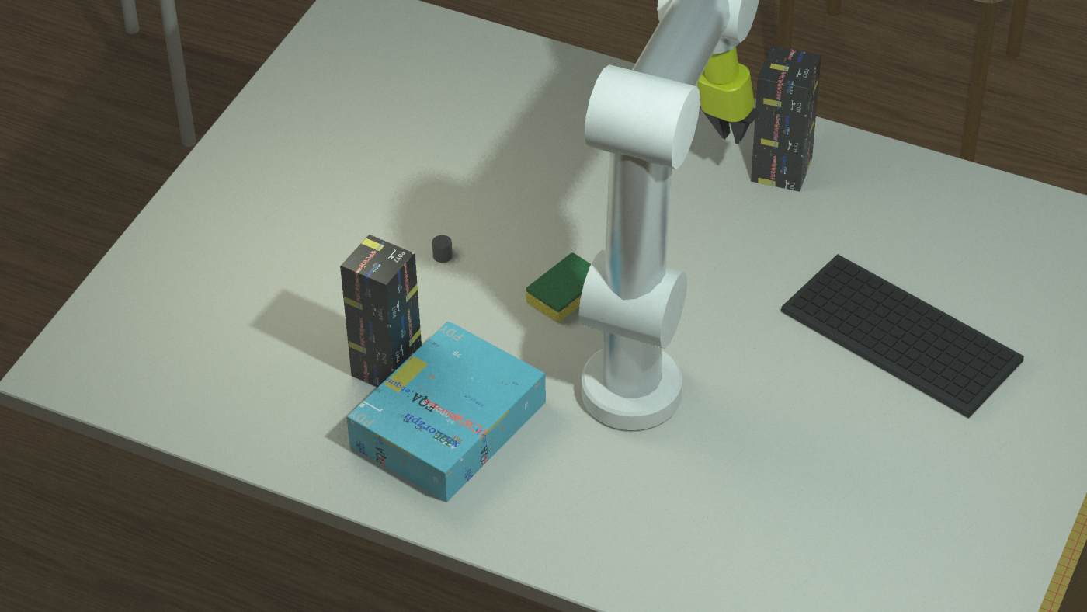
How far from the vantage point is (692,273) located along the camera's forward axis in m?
3.396

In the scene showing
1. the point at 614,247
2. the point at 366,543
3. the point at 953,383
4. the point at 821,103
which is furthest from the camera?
the point at 821,103

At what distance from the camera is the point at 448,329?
3249mm

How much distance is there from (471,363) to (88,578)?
121.3cm

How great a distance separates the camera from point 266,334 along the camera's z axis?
10.917 ft

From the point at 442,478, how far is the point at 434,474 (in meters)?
0.013

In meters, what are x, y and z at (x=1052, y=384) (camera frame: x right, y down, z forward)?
(0.668, 0.103, 3.246)

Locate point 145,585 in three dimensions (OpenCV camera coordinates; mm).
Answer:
(-665, 467, 4133)

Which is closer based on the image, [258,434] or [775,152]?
[258,434]

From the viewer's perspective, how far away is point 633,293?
10.027 feet

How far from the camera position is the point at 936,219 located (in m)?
3.464

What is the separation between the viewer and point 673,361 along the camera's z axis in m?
3.236

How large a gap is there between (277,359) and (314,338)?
0.060m

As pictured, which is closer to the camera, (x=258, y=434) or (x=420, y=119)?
(x=258, y=434)

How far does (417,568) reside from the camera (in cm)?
415.1

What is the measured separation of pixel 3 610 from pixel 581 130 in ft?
4.316

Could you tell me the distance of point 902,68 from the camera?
5.019m
